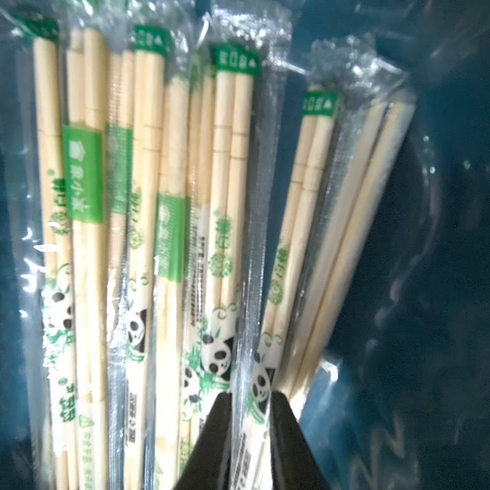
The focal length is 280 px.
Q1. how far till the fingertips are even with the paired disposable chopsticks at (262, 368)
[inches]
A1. 0.2 inches

